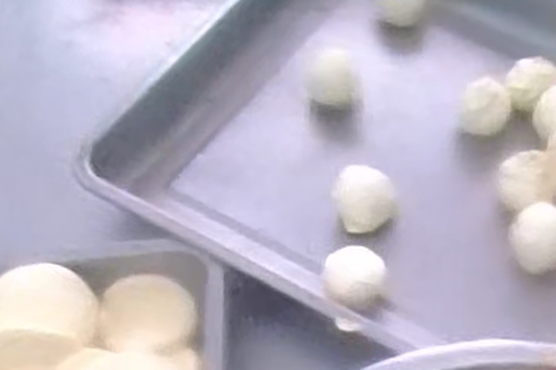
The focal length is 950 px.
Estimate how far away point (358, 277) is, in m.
0.690
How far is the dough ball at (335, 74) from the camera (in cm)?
84.2
